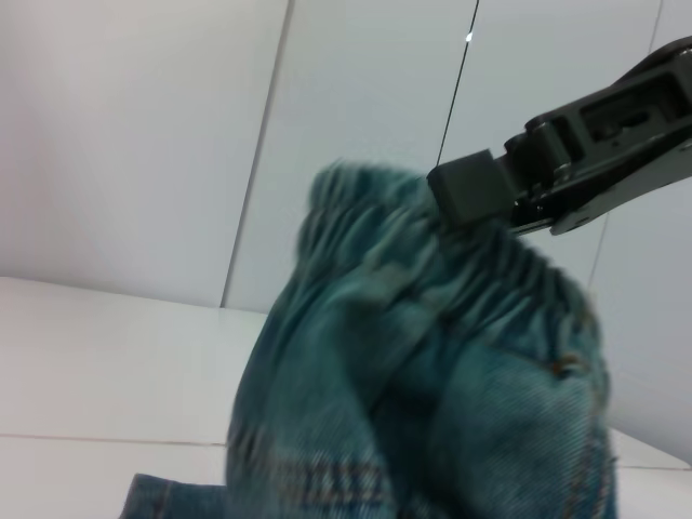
Q: How far away from the viewer does the spot at pixel (237,186) sit?
A: 1058mm
Q: Measure the straight-line distance from the spot at pixel (92,361) to the spot at pixel (237,186).
A: 510mm
Q: Relative to the camera, is the spot at pixel (92,361) nearer than the spot at pixel (418,131)? True or false?
A: true
Q: What's the distance to the spot at pixel (276,116) from the camera position?
A: 1073mm
Q: From the camera, how far is the spot at pixel (83,413)?
A: 466mm
Q: Find the distance between the spot at pixel (614,412) and the camera.
A: 903mm
Q: Determine whether the spot at pixel (351,160) is located at a distance greater than 2000mm from the camera. True or false?
A: false
Q: What is the Euclidean distance between the spot at pixel (276,116) and the spot at pixel (614,412)?
A: 672mm
